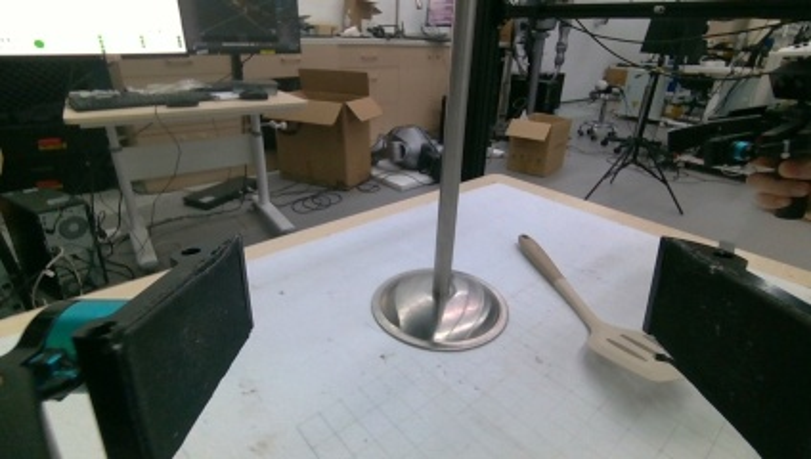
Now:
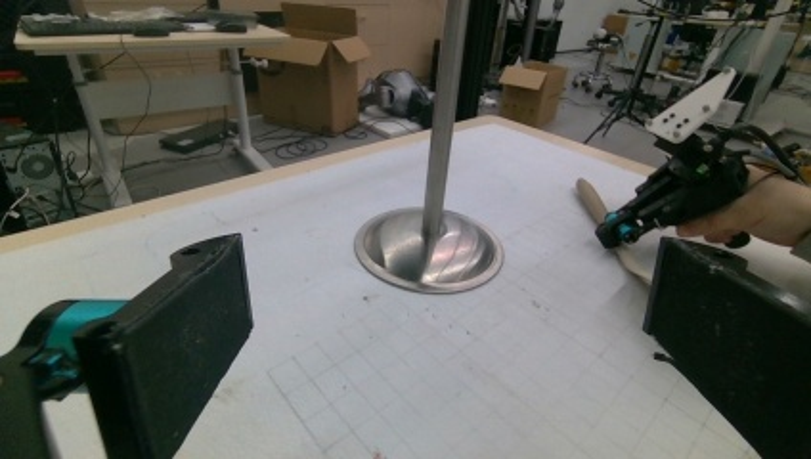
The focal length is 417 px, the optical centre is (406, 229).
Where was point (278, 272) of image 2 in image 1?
[303, 333]
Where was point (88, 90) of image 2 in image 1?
[122, 155]
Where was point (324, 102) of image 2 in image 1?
[338, 158]
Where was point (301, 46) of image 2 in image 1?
[317, 108]
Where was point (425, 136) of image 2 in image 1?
[434, 198]
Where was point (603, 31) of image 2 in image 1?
[604, 83]
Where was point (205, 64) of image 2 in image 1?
[228, 127]
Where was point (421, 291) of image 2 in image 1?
[433, 349]
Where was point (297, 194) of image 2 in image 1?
[318, 257]
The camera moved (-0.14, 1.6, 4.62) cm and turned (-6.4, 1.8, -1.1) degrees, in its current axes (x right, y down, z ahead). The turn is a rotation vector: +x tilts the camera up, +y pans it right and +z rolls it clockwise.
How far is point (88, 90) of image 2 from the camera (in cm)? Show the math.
Match in image 1: (122, 155)
Lens distortion: small
Corrected for the turn = (122, 155) rotated by (6.4, -1.8, 1.1) degrees = (96, 98)
Parallax in x = 96 - 88 = 8 px, too small to triangulate
Estimated depth: about 159.1 cm
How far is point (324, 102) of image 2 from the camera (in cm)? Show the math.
Match in image 1: (338, 158)
Lens distortion: small
Corrected for the turn = (338, 158) rotated by (6.4, -1.8, 1.1) degrees = (324, 107)
Parallax in y = 107 - 102 = 5 px, too small to triangulate
Estimated depth: about 228.1 cm
